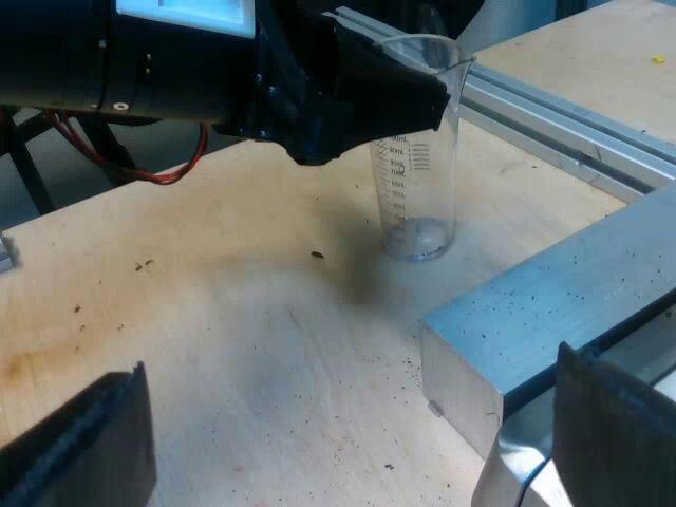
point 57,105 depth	0.231 meters
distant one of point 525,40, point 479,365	point 525,40
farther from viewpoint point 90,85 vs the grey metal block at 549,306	the grey metal block at 549,306
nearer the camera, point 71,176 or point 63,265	point 63,265
